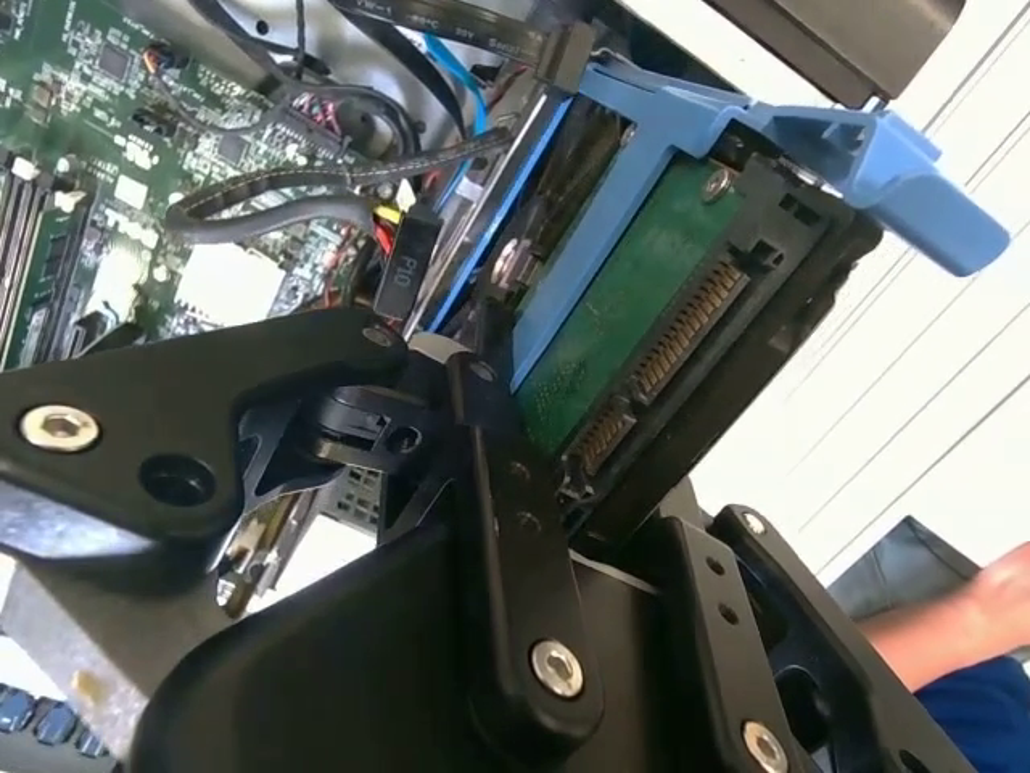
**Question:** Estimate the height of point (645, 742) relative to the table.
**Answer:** 28.7 cm.

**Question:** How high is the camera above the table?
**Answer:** 33.3 cm.

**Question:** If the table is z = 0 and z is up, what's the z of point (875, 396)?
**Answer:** 0.0 cm.

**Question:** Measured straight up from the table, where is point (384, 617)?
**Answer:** 28.3 cm.

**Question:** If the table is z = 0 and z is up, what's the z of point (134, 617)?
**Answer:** 28.8 cm.

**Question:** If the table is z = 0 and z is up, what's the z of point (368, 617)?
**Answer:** 28.3 cm.

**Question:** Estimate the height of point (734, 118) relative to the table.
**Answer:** 22.2 cm.

